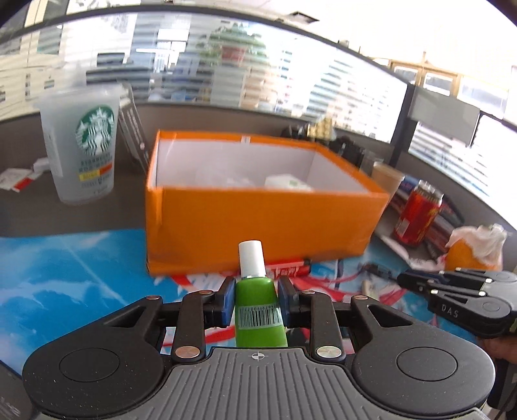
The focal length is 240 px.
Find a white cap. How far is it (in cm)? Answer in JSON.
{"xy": [250, 250], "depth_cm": 14.0}
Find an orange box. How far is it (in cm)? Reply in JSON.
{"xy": [196, 226], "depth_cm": 21.2}
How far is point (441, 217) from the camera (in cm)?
44.1
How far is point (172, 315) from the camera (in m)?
0.088
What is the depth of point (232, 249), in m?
0.240
